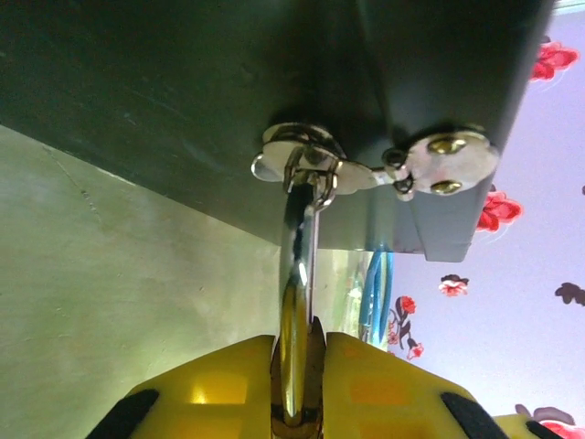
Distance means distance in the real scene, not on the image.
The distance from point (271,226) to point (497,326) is 0.572 metres.
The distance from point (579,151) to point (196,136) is 0.699 metres.
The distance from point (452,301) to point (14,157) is 0.635 metres.
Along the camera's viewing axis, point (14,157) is 0.069 metres out.
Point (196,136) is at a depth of 0.069 metres.
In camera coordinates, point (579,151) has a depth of 0.569 metres.
